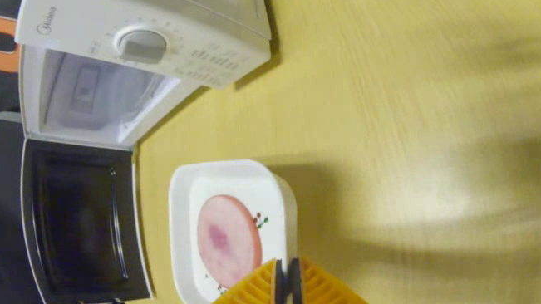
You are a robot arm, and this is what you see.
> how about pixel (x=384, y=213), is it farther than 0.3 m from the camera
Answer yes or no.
No
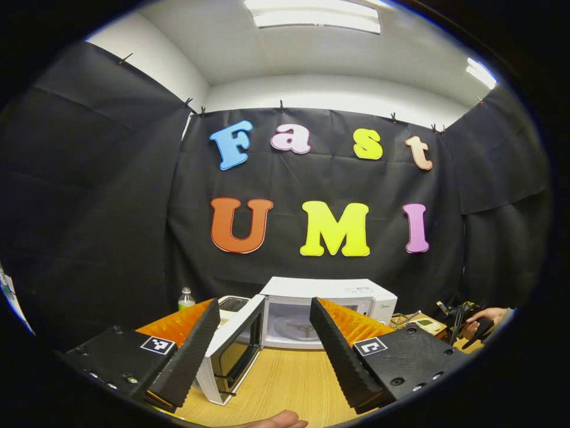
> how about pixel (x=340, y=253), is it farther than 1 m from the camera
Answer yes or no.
No
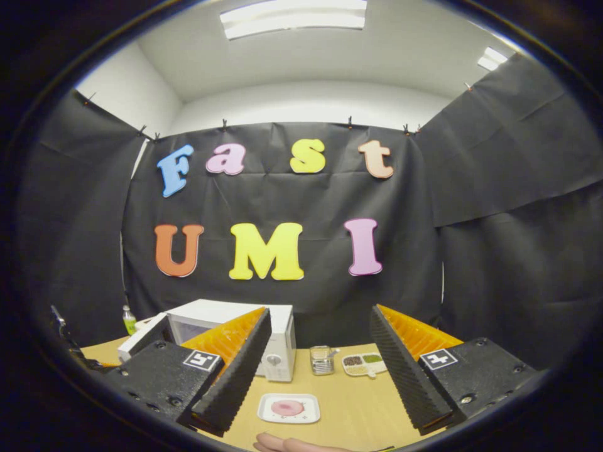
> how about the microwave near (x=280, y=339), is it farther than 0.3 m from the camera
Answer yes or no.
Yes
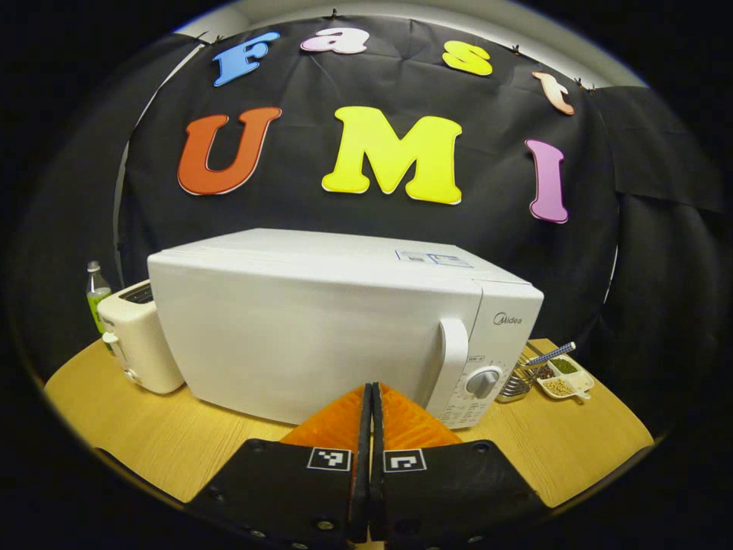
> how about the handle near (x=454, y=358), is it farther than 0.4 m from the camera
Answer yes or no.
No
